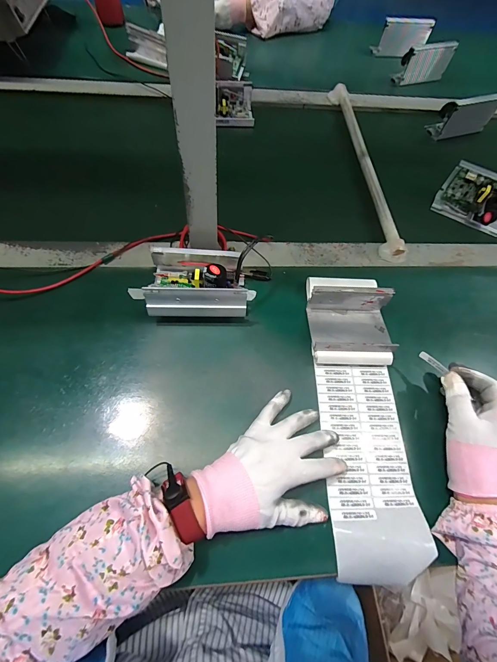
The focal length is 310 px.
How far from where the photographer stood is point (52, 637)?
23.7 cm

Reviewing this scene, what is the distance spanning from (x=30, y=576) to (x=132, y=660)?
143 mm

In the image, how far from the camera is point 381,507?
352 mm

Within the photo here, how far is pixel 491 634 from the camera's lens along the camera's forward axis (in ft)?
0.923

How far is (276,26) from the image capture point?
82.2 cm

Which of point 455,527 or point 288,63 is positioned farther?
point 288,63

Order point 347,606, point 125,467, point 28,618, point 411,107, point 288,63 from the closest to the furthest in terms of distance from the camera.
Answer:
point 28,618
point 125,467
point 347,606
point 411,107
point 288,63

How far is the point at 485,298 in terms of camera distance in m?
0.498

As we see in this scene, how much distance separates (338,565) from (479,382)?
0.264m

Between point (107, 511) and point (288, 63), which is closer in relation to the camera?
point (107, 511)

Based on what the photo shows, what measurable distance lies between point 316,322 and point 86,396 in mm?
317

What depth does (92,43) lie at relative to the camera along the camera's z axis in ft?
2.495

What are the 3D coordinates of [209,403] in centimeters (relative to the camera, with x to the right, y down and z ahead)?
(-5.0, 9.3, 40.4)

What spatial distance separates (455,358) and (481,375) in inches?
3.36

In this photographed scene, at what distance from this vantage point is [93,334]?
0.427 metres

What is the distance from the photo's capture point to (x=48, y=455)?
35.7 cm

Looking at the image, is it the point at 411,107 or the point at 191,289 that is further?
the point at 411,107

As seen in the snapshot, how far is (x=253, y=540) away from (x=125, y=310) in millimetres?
329

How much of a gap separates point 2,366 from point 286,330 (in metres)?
0.379

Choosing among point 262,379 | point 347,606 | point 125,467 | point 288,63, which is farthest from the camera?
point 288,63

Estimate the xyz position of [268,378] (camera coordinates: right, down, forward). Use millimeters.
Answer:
(26, 64, 423)

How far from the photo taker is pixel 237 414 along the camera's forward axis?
0.401 meters

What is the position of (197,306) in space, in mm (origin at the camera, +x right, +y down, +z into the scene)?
(-68, -32, 416)
